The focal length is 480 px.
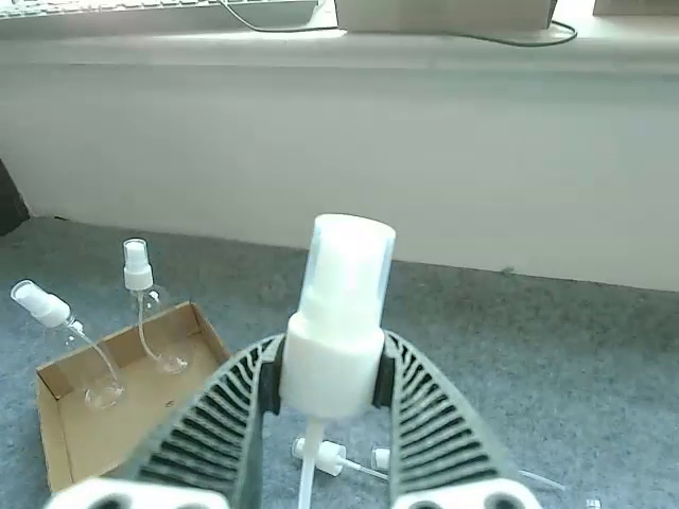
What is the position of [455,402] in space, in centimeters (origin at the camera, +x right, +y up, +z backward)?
(2.1, -3.0, -9.8)

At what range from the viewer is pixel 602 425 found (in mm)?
399

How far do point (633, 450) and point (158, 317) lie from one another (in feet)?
1.39

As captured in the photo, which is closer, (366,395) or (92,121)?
(366,395)

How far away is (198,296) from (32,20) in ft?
1.13

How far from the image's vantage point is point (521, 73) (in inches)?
16.74

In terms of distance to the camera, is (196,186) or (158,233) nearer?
(196,186)

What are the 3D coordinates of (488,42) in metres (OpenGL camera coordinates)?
(0.109, 0.169, -0.381)

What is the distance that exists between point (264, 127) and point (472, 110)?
0.23 metres

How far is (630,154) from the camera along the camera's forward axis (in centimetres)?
44.2

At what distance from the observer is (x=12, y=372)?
0.49m

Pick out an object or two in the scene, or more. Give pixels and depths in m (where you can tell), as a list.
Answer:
- box (74, 425): 0.437 m
- thin tube (309, 467)

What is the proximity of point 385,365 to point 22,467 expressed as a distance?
0.44 meters

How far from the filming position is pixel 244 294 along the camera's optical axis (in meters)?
0.57

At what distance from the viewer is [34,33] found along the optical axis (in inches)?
20.28

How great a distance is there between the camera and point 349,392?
115 millimetres

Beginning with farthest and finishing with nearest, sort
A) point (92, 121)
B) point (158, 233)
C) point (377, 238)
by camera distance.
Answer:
point (158, 233) → point (92, 121) → point (377, 238)

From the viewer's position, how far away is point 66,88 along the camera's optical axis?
58.4cm
